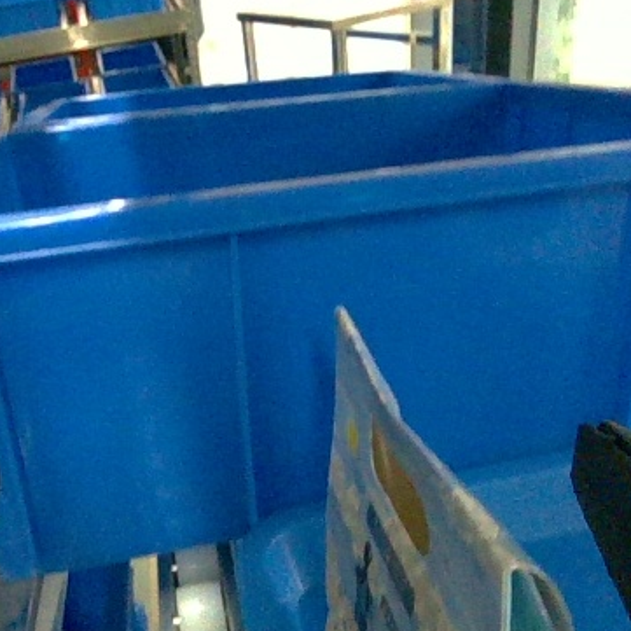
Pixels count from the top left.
> From the hand camera, give the bag at pixel (444, 610)'s vertical offset from the gripper centerline.
6.5 cm down.
> Compared with the jaws, is the bag at pixel (444, 610) on the left or the right?
Right.
